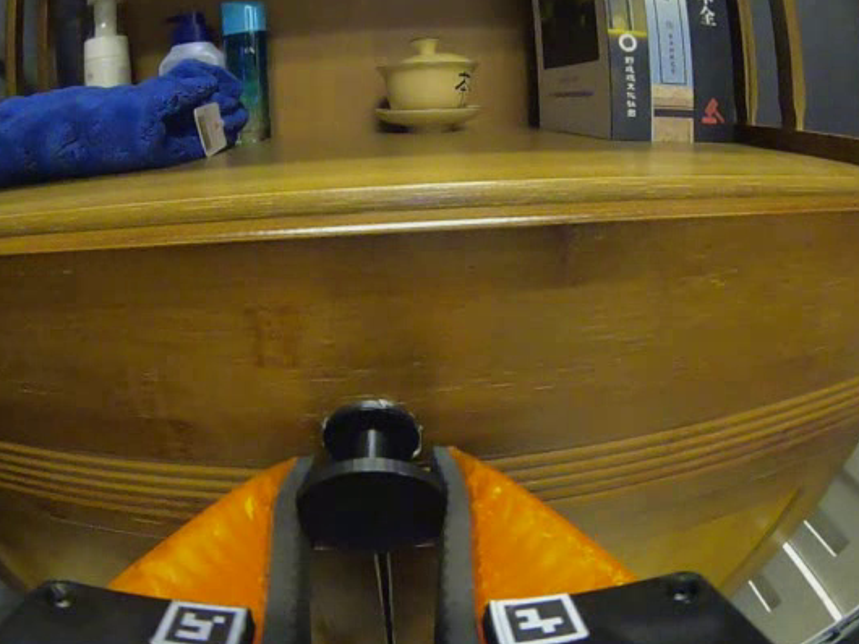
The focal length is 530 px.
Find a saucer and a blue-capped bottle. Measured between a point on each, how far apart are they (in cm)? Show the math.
Saucer: at (422, 119), depth ≈ 40.6 cm
Blue-capped bottle: at (242, 13), depth ≈ 40.6 cm
Gap in the image plane ≈ 19.3 cm
Depth gap = 40.6 - 40.6 = 0.0 cm
Total distance = sqrt(gap in the image plane^2 + depth gap^2) = sqrt(19.3^2 + 0.0^2) = 19.3 cm
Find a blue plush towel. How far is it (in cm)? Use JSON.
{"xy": [83, 130], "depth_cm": 25.0}
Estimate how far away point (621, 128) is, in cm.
30.3
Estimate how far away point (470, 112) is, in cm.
41.0
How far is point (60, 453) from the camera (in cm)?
17.4
